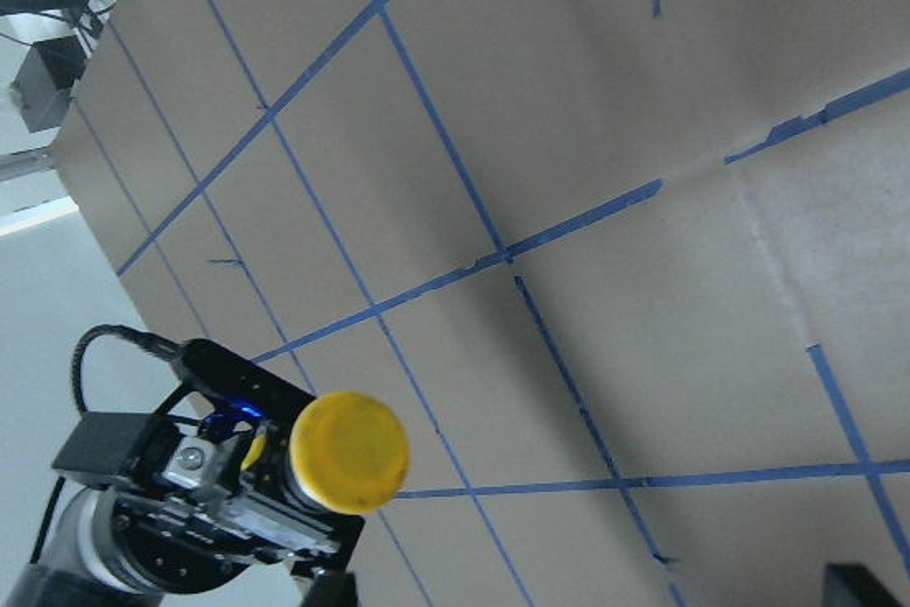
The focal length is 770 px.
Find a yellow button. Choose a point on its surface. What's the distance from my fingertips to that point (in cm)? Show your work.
Where the fingertips would meet: at (586, 586), depth ~ 16.0 cm
Yellow button: at (349, 446), depth ~ 34.4 cm
Forward = object depth - fingertip depth = 34.4 - 16.0 = 18.4 cm
Right of the fingertips ~ -9.3 cm
Down from the fingertips ~ 0.3 cm
Straight-line distance = sqrt(forward**2 + right**2 + down**2) = sqrt(18.4**2 + (-9.3)**2 + 0.3**2) = 20.6 cm
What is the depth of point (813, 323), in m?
0.514
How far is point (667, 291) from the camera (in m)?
0.581
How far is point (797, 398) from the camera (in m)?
0.547
